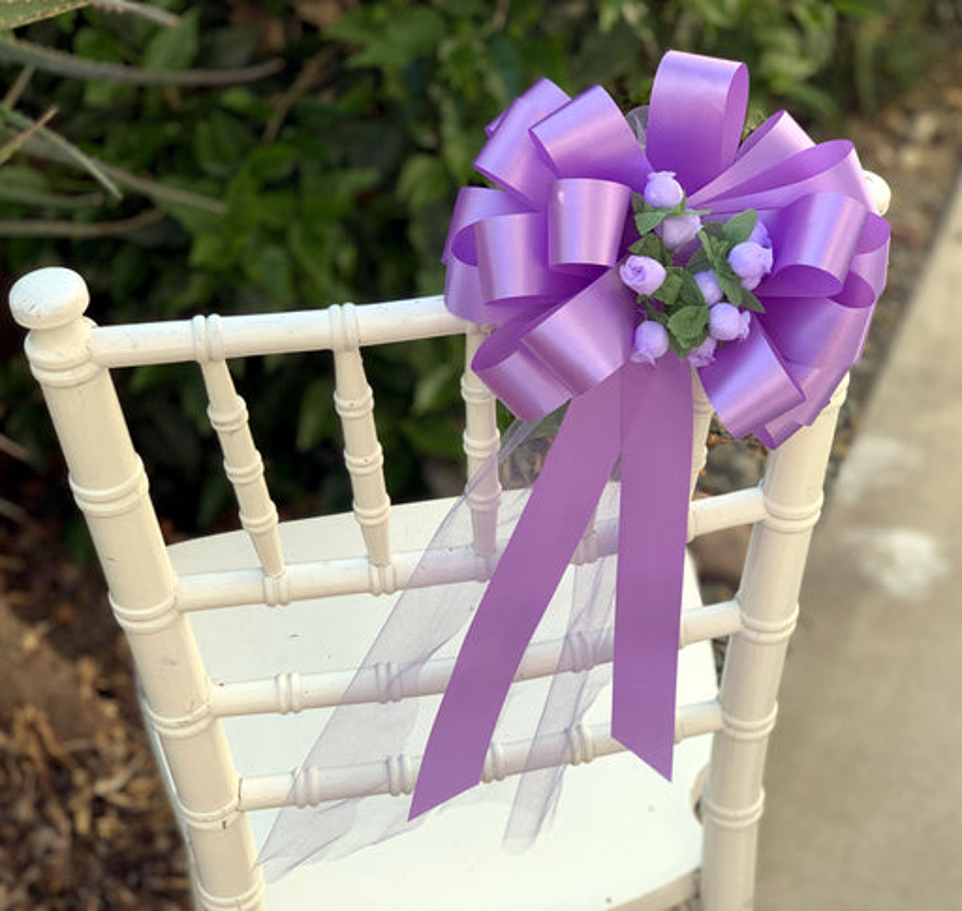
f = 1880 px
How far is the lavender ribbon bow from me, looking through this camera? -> 0.915 metres
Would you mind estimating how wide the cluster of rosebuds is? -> 0.068 metres
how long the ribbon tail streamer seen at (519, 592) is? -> 0.246 metres
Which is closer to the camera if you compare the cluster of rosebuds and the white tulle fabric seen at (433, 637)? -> The cluster of rosebuds
